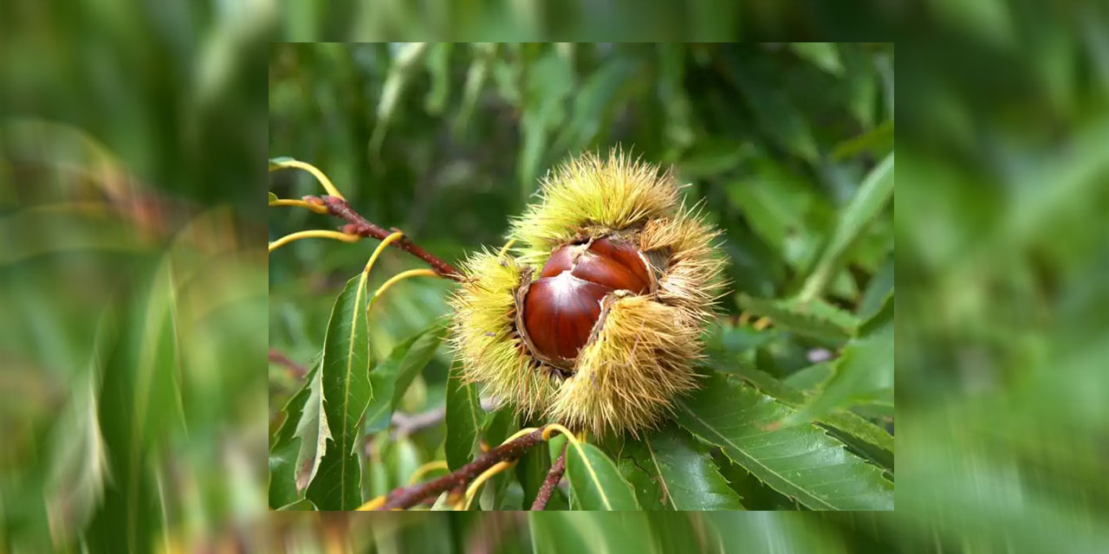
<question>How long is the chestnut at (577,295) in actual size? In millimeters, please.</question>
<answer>38</answer>
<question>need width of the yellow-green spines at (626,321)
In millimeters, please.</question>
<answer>75</answer>
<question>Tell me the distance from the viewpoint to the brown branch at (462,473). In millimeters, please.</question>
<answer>250</answer>
